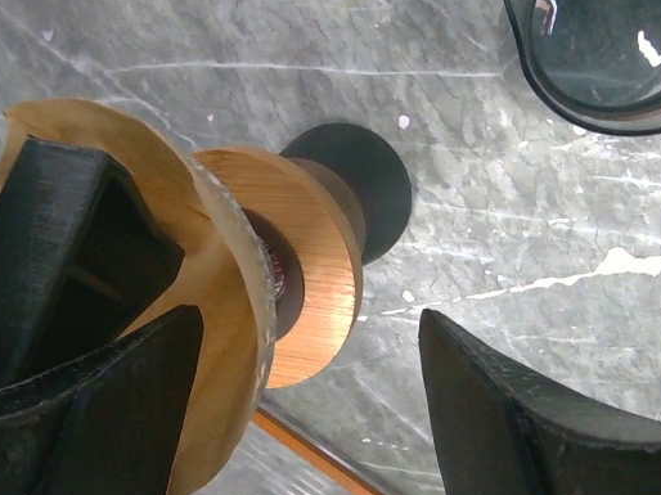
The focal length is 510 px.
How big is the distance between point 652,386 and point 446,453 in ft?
0.793

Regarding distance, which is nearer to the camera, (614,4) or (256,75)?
(614,4)

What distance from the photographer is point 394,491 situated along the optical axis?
392 mm

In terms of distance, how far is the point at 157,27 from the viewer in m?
0.332

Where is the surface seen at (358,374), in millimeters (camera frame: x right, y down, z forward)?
(20, 93, 367)

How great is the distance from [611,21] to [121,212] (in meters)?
0.250

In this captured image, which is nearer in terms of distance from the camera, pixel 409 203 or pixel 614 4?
pixel 614 4

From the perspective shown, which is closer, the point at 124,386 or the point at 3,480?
the point at 3,480

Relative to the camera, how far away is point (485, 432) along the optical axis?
3.89 inches

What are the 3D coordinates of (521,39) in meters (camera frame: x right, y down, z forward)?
(0.057, -0.062, 0.151)

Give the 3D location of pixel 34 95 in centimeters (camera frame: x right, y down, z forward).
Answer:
(-22.7, -11.6, 38.4)

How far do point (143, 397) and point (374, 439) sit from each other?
11.88 inches

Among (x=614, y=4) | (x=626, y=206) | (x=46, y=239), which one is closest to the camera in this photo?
(x=46, y=239)

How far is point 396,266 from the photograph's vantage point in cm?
32.9

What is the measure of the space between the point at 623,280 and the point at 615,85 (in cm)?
10.8

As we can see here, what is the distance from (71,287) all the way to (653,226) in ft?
0.930

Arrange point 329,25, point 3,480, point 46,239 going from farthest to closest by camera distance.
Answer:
point 329,25 → point 46,239 → point 3,480

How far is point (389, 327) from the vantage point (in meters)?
0.346

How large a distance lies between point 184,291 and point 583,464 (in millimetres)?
132

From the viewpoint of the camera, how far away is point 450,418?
0.405 feet

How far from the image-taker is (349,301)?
0.604ft

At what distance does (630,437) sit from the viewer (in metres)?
0.067

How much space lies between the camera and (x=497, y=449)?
0.092 m
